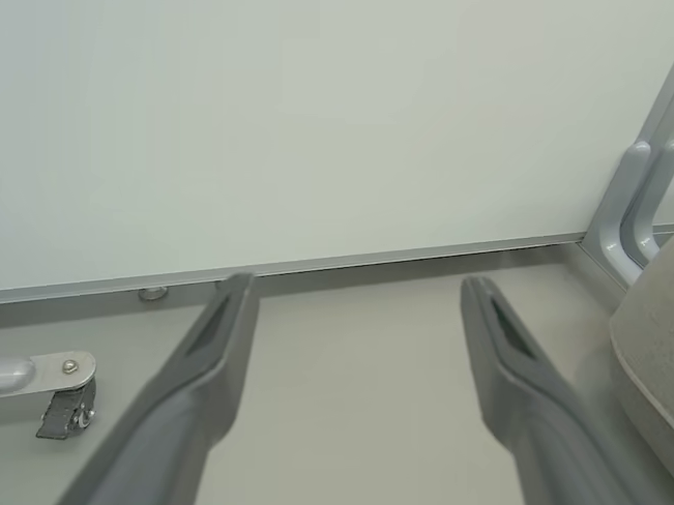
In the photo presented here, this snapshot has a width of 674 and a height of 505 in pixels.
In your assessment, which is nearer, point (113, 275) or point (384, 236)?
point (113, 275)

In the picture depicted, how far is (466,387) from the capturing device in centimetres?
62.1

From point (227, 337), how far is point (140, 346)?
1.939 feet

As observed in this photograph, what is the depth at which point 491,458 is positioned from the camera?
1.804ft

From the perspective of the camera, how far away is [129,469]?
0.219ft

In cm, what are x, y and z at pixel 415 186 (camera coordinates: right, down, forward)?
(10.0, -8.3, 63.2)

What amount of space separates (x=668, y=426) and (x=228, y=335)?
54.6cm

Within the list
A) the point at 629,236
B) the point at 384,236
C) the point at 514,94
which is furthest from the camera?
the point at 629,236

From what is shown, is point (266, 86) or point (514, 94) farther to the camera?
point (514, 94)

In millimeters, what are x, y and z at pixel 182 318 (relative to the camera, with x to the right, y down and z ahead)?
(-201, 86, 664)

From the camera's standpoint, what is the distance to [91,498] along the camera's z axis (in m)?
0.06

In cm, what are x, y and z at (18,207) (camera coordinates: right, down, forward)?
(-31.9, -4.5, 50.6)

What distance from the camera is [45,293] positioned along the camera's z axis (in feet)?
1.91

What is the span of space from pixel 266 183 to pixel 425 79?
206 mm

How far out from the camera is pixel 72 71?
0.44m

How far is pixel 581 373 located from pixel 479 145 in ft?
1.07

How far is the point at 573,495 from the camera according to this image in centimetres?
6.1

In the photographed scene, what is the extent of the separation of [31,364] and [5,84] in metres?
0.26

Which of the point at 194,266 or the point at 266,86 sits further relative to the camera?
the point at 194,266

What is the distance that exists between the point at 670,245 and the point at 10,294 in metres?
0.71

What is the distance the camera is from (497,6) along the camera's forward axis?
51.2 centimetres

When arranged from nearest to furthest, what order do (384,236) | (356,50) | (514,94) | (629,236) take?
(356,50) → (514,94) → (384,236) → (629,236)

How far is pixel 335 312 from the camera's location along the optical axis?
0.70 meters
